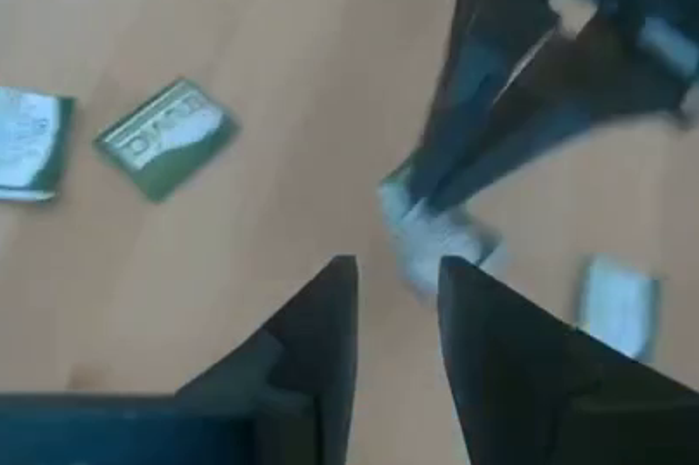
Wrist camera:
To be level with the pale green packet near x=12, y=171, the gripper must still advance 12.6 centimeters.
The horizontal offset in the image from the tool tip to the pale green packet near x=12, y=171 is 14.7 centimeters left.
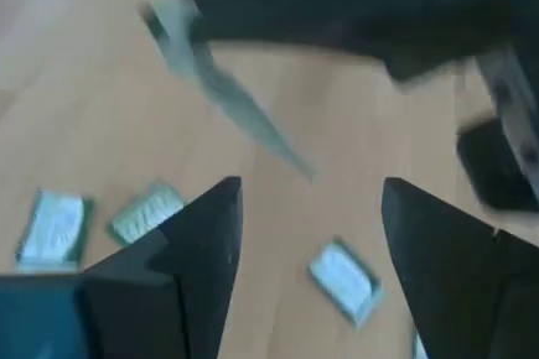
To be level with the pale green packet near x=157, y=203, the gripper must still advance 16.2 centimeters.
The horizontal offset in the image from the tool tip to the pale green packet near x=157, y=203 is 9.4 centimeters left.
